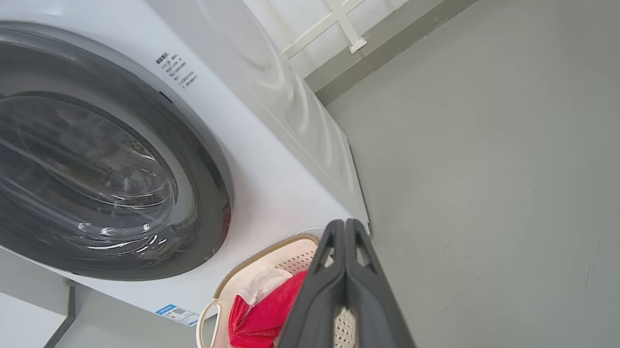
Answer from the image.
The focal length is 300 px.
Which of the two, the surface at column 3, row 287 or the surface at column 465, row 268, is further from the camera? That's the surface at column 3, row 287.
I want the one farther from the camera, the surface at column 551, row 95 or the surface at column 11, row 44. The farther one is the surface at column 551, row 95.
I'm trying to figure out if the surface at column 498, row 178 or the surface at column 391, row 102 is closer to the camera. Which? Closer: the surface at column 498, row 178
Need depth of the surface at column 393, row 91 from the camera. About 1063 mm.
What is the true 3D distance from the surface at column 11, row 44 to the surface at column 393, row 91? It's about 956 mm.
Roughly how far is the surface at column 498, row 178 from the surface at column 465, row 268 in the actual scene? Looks like 206 mm.
